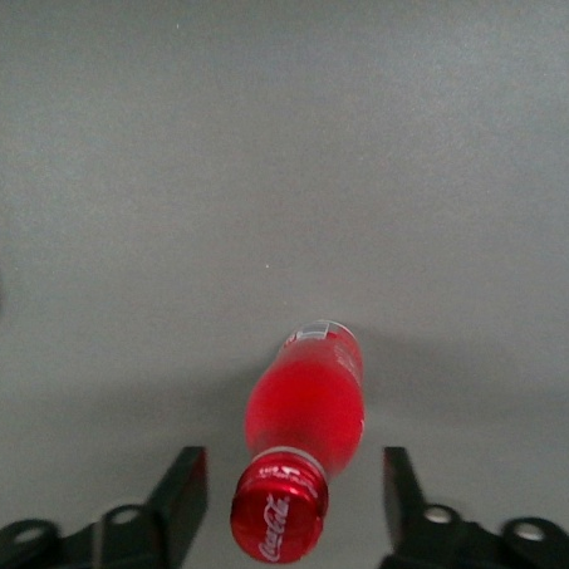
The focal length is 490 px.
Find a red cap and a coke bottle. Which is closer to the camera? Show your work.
Red cap: at (280, 501), depth ~ 12.5 cm
Coke bottle: at (305, 402), depth ~ 17.3 cm
Depths: 12.5 < 17.3
Closer to the camera: red cap
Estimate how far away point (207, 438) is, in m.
0.318
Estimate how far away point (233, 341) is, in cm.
30.9
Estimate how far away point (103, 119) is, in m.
0.295
